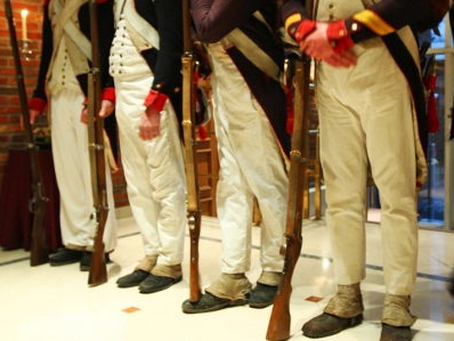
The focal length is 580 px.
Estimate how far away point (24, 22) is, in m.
4.094
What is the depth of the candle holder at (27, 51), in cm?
422.3
